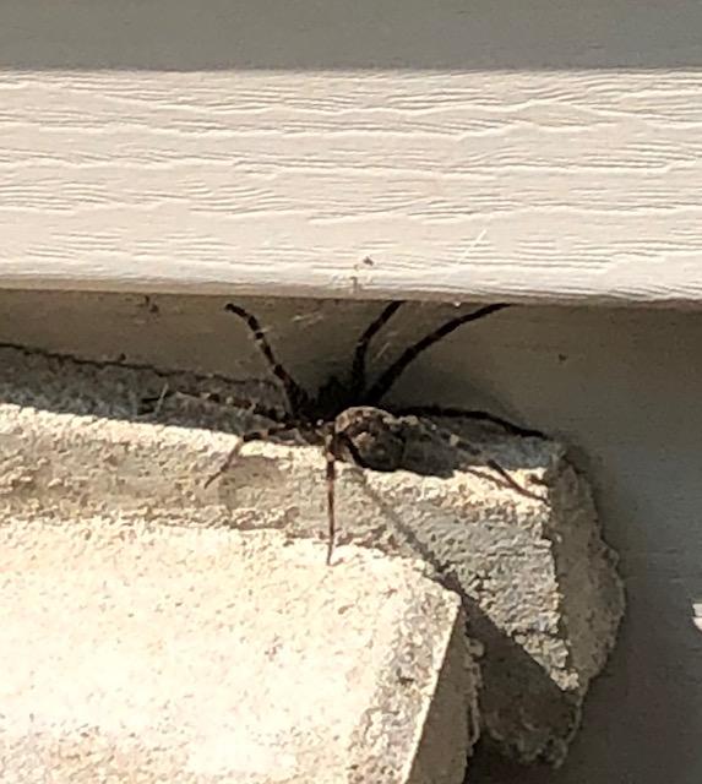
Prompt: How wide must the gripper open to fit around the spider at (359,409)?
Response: 5.6 centimeters

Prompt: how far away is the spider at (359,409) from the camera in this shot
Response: 50.4 centimeters

